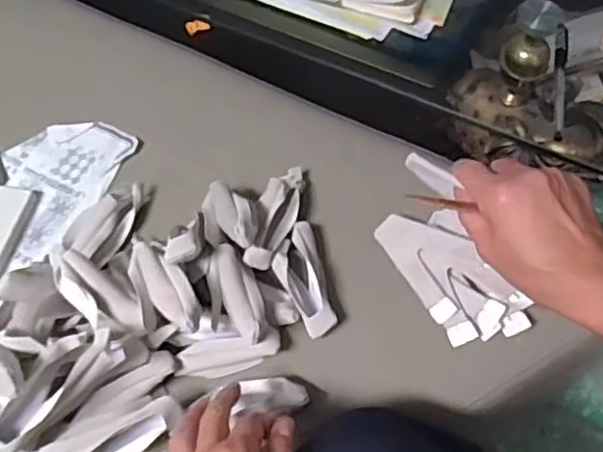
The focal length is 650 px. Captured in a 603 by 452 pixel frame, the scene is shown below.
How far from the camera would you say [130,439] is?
0.518 metres

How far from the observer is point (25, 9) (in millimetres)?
841

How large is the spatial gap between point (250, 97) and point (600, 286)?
46.7 centimetres

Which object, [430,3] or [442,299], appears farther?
[430,3]

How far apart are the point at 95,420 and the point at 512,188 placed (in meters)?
0.360

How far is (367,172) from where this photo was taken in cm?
65.6

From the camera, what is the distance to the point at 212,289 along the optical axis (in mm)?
552

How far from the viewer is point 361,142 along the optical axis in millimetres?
677

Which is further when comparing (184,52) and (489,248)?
(184,52)

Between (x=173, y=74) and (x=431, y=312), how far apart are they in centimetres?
42.5

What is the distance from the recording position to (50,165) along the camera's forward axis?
2.251 feet

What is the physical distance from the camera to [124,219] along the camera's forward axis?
0.627 meters

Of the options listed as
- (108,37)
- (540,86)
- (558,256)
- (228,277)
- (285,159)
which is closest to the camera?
(558,256)

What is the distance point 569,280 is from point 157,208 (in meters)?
0.409

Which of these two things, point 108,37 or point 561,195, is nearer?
point 561,195

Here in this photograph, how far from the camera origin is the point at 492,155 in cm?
82.7

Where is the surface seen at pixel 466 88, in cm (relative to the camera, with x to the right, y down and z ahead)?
(21.9, -18.3, 83.2)

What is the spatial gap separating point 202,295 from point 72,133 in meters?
0.263

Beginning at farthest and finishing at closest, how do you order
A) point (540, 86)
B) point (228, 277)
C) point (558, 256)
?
1. point (540, 86)
2. point (228, 277)
3. point (558, 256)

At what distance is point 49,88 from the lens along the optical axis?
2.549 feet

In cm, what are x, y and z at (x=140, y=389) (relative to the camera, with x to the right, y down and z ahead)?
(-12.7, 12.9, 53.7)

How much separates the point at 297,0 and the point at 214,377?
0.403 m

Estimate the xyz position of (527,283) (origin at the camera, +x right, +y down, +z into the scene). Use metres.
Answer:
(0.136, 0.035, 0.384)
